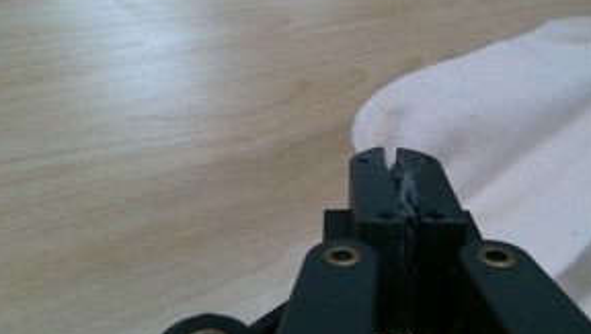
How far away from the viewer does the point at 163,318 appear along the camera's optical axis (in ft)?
0.540

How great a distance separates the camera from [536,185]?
0.127m

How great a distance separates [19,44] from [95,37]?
0.115ft

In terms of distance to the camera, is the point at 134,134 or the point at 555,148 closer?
the point at 555,148

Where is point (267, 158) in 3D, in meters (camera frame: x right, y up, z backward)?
(-0.013, 0.004, -0.223)

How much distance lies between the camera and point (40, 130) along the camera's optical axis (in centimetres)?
21.2

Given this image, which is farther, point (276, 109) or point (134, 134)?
point (276, 109)

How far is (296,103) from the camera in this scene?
25.3 cm

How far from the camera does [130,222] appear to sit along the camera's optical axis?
0.188m

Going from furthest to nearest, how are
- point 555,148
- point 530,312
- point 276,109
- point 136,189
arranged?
point 276,109
point 136,189
point 555,148
point 530,312

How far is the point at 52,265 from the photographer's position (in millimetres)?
172

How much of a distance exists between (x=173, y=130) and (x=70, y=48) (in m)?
0.079

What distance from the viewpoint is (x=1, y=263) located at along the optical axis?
170 mm

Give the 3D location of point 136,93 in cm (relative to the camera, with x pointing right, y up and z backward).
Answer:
(-8.0, 3.7, -23.7)

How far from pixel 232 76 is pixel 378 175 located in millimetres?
181

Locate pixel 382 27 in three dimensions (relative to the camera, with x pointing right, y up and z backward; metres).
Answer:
(0.065, 0.103, -0.326)

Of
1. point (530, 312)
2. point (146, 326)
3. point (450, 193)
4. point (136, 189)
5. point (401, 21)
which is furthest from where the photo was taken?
point (401, 21)

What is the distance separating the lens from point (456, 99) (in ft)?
0.395

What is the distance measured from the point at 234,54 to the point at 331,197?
0.114 metres

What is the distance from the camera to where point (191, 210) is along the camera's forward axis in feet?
0.645

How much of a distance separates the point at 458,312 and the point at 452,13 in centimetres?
34.3

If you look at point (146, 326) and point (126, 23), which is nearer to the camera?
point (146, 326)

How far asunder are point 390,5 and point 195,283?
0.272 meters
